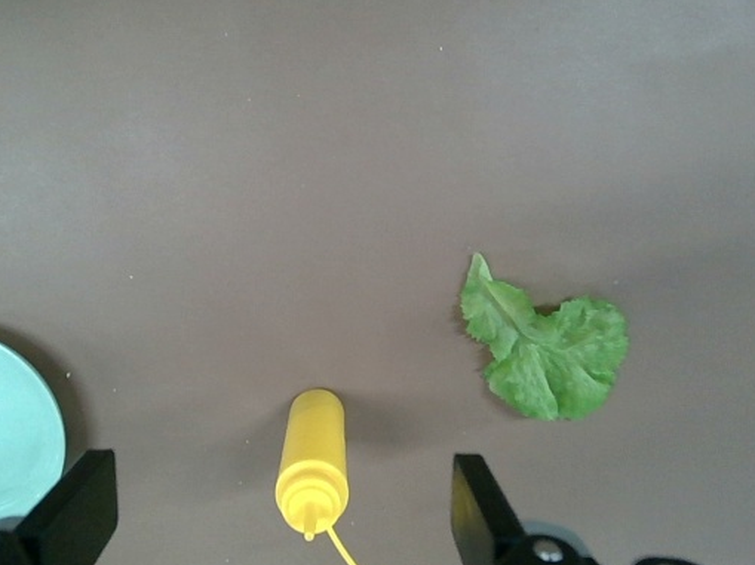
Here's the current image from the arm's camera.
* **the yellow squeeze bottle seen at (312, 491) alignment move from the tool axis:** Right by 0.3cm, then down by 10.9cm
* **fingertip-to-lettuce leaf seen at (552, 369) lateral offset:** Right by 20.7cm
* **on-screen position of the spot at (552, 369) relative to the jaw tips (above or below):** Above
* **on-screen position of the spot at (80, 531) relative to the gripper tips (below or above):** Below
